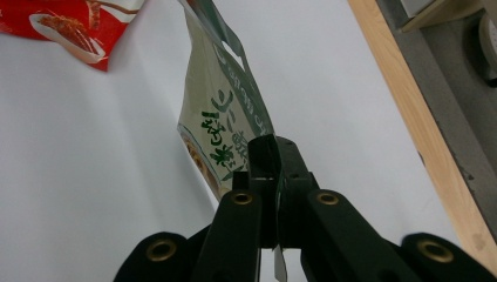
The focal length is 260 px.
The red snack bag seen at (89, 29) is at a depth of 10.1 inches.
